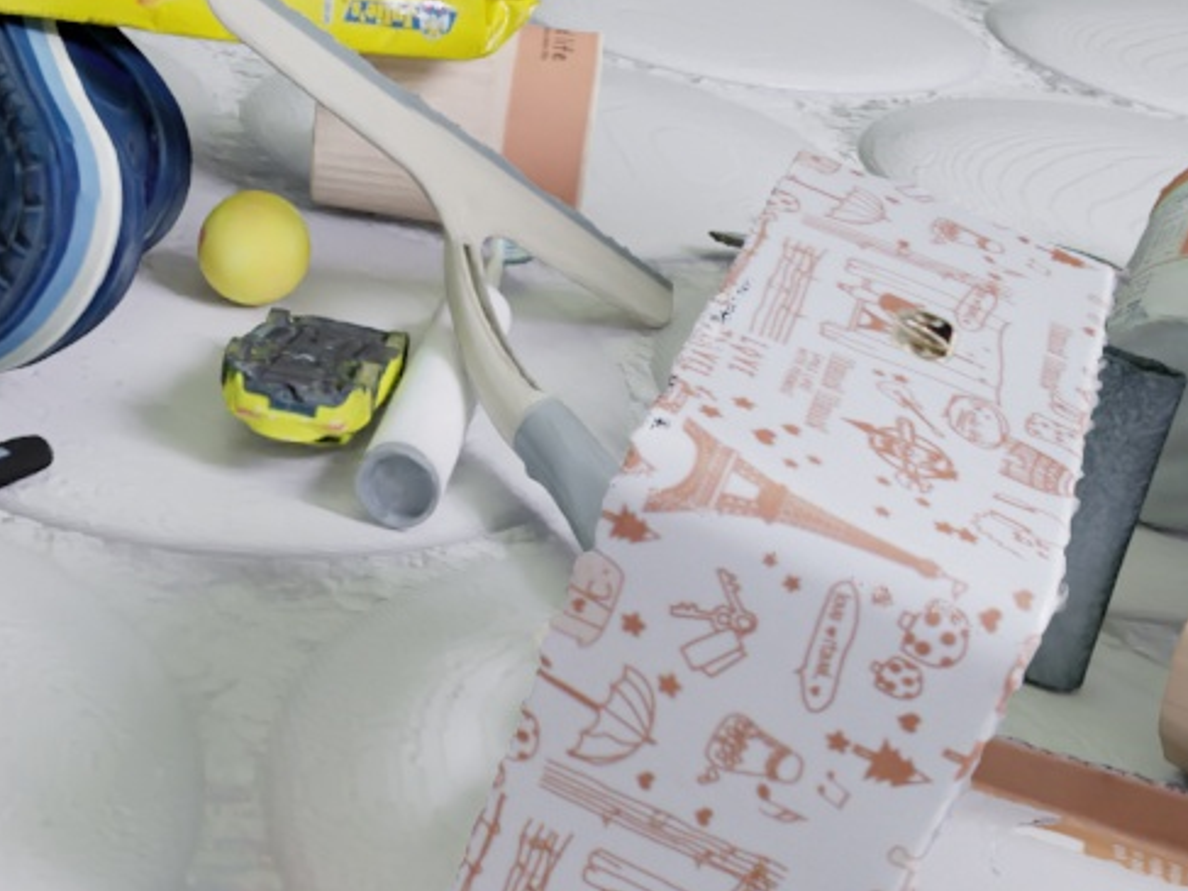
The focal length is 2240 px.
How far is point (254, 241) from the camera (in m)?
0.771
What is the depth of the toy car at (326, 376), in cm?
71.1
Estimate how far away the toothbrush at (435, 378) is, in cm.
75.1
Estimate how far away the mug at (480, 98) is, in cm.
89.4
